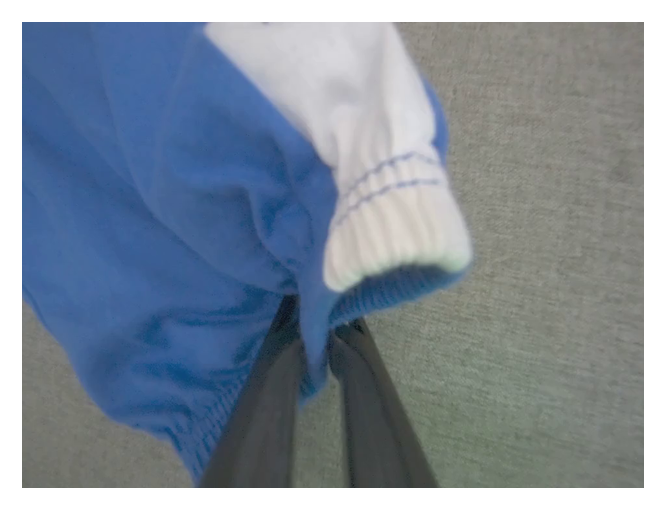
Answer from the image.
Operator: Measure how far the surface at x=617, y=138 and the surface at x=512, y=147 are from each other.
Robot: 0.030 m
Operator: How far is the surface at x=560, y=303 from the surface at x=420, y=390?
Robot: 0.049 m
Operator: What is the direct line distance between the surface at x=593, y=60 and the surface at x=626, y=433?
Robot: 0.115 m
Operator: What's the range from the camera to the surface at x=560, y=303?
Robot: 0.099 m
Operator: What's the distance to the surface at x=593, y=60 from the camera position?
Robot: 0.106 m
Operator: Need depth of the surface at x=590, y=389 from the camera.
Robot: 0.096 m
